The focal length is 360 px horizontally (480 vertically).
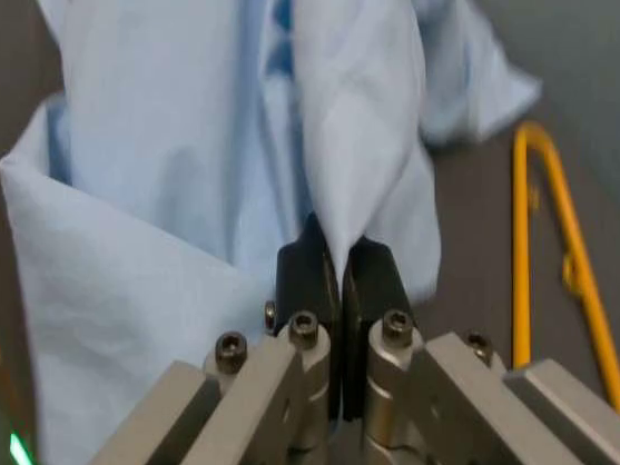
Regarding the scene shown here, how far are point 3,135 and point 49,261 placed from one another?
3.81 inches

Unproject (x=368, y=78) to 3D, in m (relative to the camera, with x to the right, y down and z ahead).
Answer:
(0.020, -0.040, 0.128)

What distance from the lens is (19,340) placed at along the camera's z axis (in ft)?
0.548

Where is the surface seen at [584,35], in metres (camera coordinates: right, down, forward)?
(0.338, -0.182, 0.458)

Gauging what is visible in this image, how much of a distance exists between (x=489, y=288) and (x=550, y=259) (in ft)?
0.277

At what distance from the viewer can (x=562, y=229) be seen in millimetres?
340

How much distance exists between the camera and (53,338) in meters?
0.150

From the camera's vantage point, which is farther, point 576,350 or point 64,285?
point 576,350

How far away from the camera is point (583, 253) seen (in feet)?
1.062

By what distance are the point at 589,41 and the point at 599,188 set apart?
0.138m

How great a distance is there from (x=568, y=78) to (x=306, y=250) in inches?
20.42

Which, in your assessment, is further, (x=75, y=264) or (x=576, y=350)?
(x=576, y=350)

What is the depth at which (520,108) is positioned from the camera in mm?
382

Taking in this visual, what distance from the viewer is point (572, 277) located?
0.320 metres

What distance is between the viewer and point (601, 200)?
43.1cm

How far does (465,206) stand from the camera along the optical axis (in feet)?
0.984

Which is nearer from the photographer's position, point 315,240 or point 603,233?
point 315,240

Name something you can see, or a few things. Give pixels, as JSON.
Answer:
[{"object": "hanger", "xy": [582, 260]}, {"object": "shirt", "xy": [217, 137]}]
